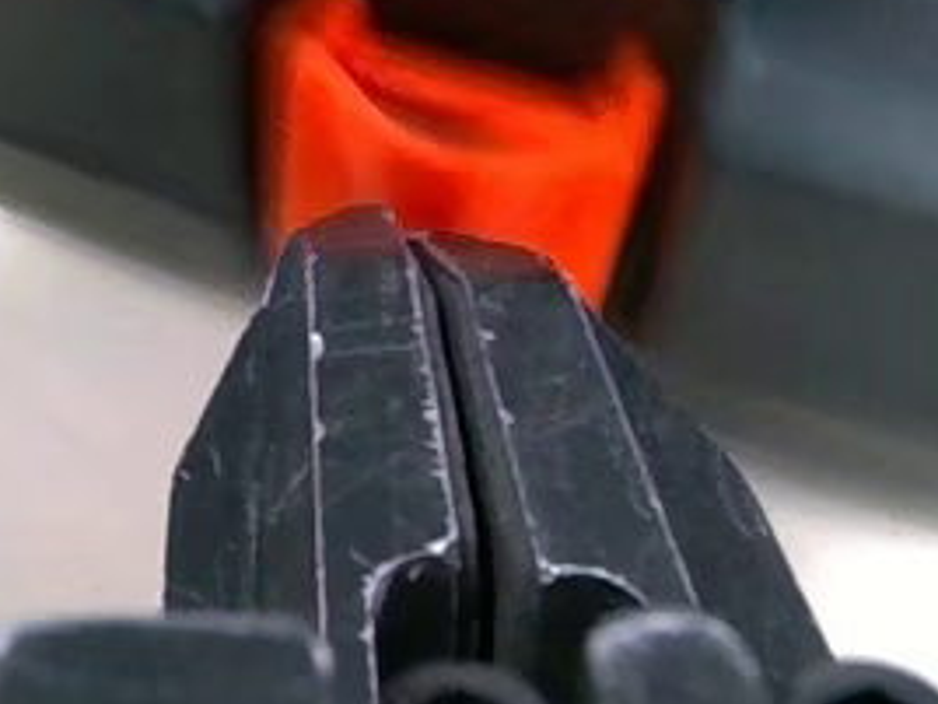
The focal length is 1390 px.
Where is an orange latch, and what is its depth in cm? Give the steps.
Pixel: (460, 120)
Opposite edges: (261, 92), (641, 189)
Apparent size = √((641 - 261)² + (189 - 92)²) = 392 px
Real size ≈ 3.0 cm
Depth = focal length · real size / apparent size = 1390 · 3.0 / 392 = 10.6 cm
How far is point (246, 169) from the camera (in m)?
0.114
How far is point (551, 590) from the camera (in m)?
0.062
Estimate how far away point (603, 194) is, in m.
0.096
